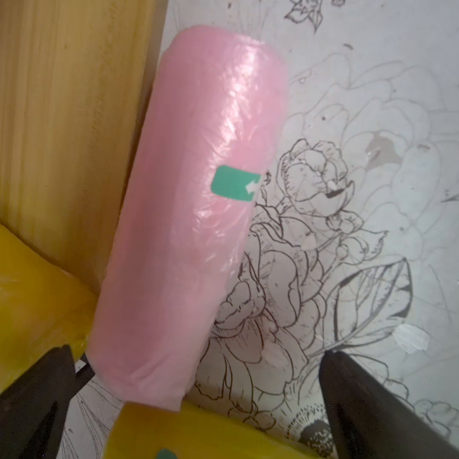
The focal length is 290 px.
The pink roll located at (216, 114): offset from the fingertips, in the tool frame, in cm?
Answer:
right: 0.6 cm, up: 7.0 cm, forward: 3.5 cm
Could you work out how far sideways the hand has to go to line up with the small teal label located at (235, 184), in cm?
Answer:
right: 1.3 cm
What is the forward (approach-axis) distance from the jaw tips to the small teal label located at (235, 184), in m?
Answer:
0.029 m
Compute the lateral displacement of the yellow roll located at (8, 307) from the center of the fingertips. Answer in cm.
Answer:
left: 8.7 cm
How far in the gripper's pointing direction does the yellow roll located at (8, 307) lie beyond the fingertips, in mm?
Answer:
35 mm
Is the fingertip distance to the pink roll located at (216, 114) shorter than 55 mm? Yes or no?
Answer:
no
